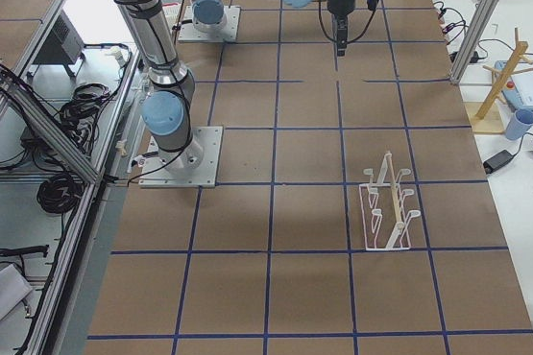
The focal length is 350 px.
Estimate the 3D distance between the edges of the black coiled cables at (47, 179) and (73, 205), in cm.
24.0
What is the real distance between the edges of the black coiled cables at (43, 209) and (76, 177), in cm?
22.9
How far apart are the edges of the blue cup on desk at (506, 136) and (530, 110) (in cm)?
12.2
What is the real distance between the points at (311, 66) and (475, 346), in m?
1.16
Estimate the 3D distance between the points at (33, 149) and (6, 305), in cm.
92.0
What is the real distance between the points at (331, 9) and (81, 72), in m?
2.26
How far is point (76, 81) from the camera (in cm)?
234.4
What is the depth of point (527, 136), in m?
1.37
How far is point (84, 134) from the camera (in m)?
2.09
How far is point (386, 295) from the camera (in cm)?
99.7
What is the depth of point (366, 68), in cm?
145.5
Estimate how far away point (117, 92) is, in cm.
230.1
